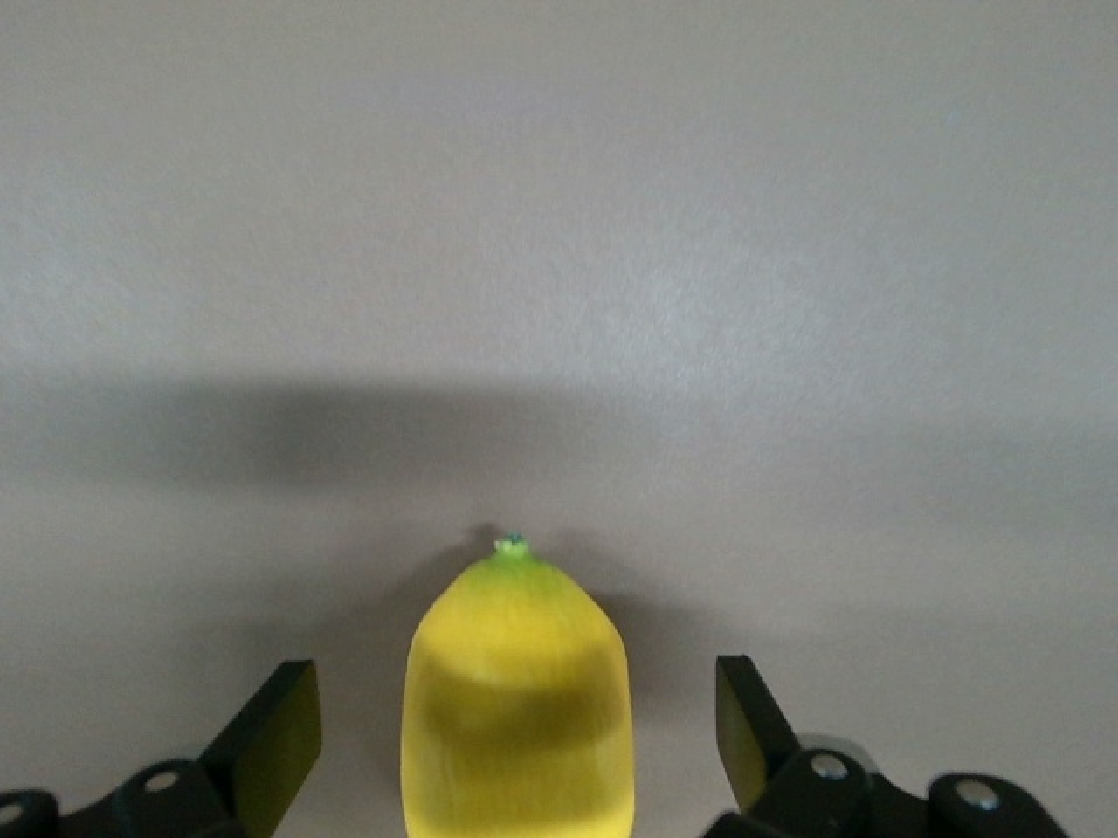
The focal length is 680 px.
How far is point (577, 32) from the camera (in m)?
0.186
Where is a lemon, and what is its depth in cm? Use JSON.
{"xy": [517, 711], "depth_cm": 14.7}
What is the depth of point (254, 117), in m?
0.184
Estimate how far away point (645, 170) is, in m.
0.189
